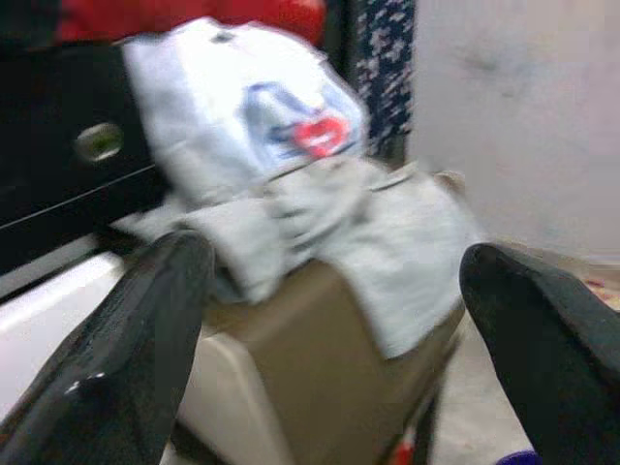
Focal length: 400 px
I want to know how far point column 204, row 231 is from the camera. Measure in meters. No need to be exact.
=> 0.25 m.
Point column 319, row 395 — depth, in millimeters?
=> It's 295 mm away.
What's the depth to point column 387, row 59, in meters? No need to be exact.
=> 1.10 m or so.
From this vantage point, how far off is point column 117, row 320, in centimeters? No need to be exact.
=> About 6 cm from the camera.
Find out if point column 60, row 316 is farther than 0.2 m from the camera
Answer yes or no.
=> Yes
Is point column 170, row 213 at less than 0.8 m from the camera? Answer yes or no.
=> Yes
